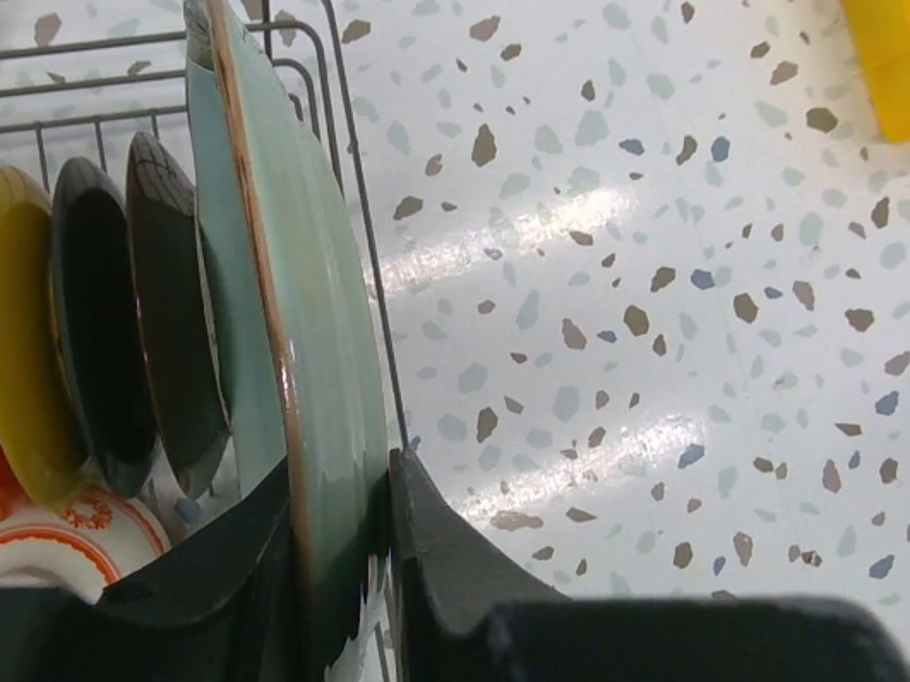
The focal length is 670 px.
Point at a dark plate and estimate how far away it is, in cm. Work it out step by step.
Pixel: (91, 261)
Edge pixels: (75, 158), (123, 495)
Span in pixels = sqrt((123 - 75)^2 + (495 - 158)^2) = 340 px
Actual span: about 13.8 cm
Depth = focal length * actual span / span in pixels = 670 * 13.8 / 340 = 27.2 cm
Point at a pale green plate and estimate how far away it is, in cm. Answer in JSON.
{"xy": [300, 273], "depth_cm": 10.2}
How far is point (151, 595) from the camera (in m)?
0.069
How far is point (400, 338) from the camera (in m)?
0.388
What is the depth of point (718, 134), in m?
0.409
